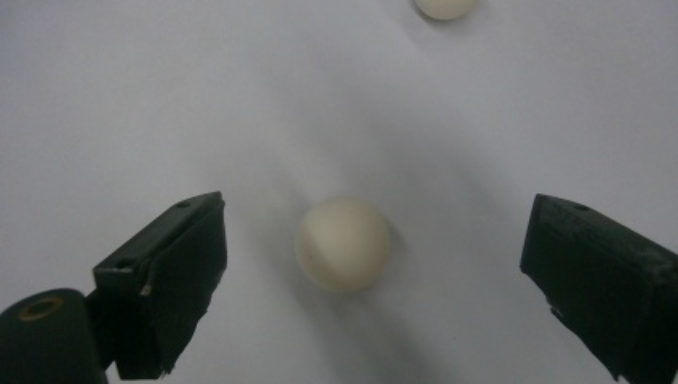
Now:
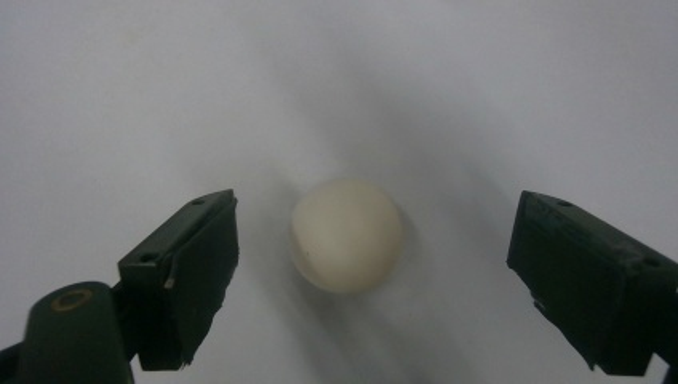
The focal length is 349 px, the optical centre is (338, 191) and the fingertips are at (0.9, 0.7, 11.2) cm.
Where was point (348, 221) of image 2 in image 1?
[343, 229]
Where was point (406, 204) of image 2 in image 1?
[395, 217]
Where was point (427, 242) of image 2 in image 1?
[416, 251]
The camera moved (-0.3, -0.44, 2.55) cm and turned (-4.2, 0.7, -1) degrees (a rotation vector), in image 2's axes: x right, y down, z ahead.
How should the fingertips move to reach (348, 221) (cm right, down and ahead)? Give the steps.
Same point in image 1: (343, 229)
Lens distortion: small
With the camera's turn undone = (343, 229) rotated by (4.2, -0.7, 1) degrees = (338, 203)
Disparity in y = 203 - 221 = -18 px
Pixels from centre = 203 - 191 = 12 px
Depth = (focal length · move down - pixels from centre · move ahead) / disparity = (349 · (-0.44) - 12 · 2.55) / (-18) = (-153.56 - 30.6) / (-18) = -184.16 / (-18) = 10.2 cm
Right of the camera = (x - centre x) · depth / focal length = (348 - 338) · 10.2 / 349 = 0.3 cm
Down from the camera = (y - centre y) · depth / focal length = (221 - 191) · 10.2 / 349 = 0.9 cm
From the fingertips = (right, down, depth) - fingertips = (0.3, 0.9, 10.2) - (0.9, 0.7, 11.2) = (-0.6, 0.2, -1.0) cm
If I closed now, would that point be between the fingertips? yes
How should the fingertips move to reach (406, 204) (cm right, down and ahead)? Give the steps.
Same point in image 1: (395, 217)
Lens distortion: small
With the camera's turn undone = (395, 217) rotated by (4.2, -0.7, 1) degrees = (390, 192)
Disparity in x = 390 - 406 = -16 px
Pixels from centre = 390 - 338 = 52 px
Depth = (focal length · move right - pixels from centre · move ahead) / disparity = (349 · (-0.3) - 52 · 2.55) / (-16) = (-104.7 - 132.6) / (-16) = -237.3 / (-16) = 14.8 cm
Right of the camera = (x - centre x) · depth / focal length = (406 - 338) · 14.8 / 349 = 2.9 cm
Down from the camera = (y - centre y) · depth / focal length = (204 - 191) · 14.8 / 349 = 0.6 cm
From the fingertips = (right, down, depth) - fingertips = (2.9, 0.6, 14.8) - (0.9, 0.7, 11.2) = (2.0, -0.1, 3.6) cm
If I closed now, would that point be between the fingertips? no
